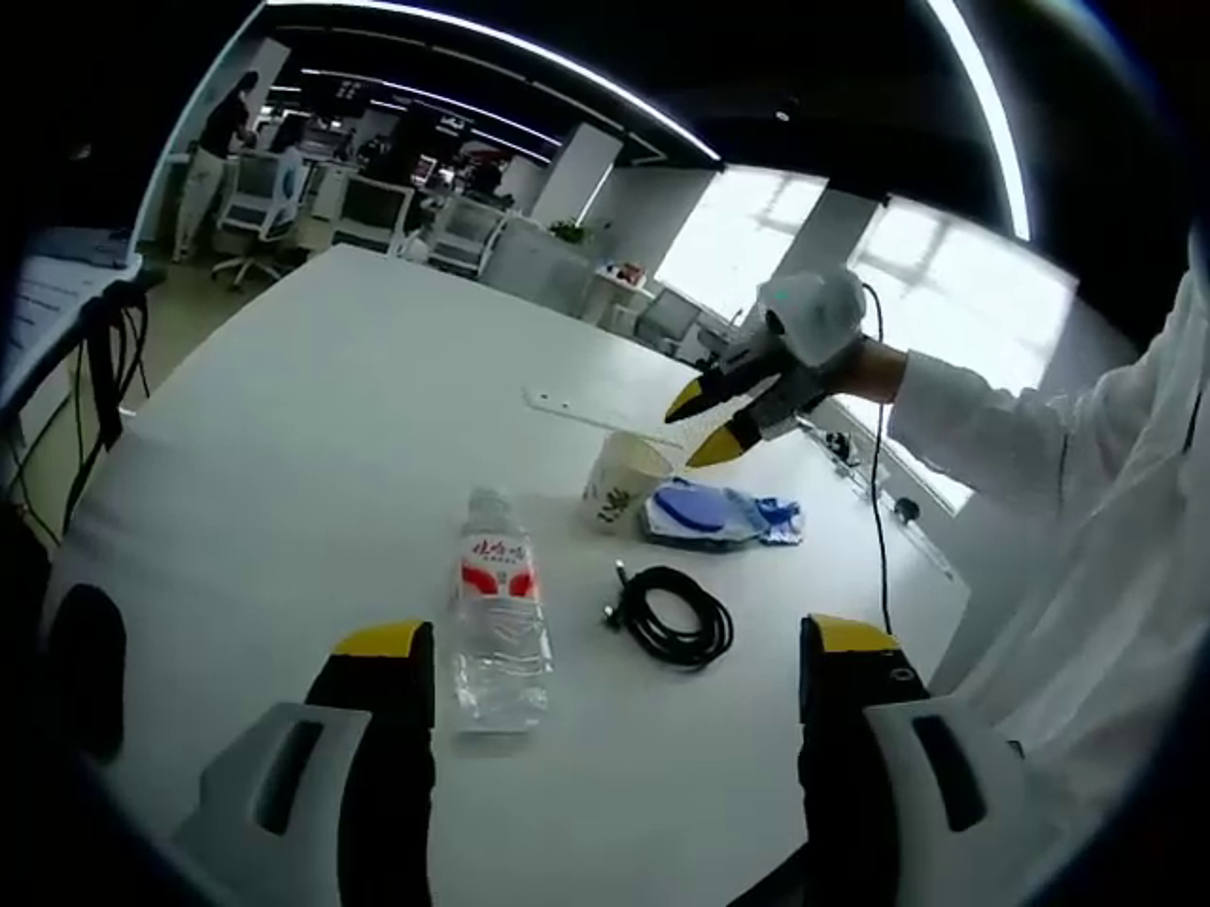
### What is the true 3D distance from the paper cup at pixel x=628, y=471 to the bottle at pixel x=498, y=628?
18.9 centimeters

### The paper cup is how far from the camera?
34.9 centimeters

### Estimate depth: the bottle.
19.3 centimeters

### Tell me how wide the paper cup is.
5.6 centimeters

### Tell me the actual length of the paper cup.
9.8 centimeters

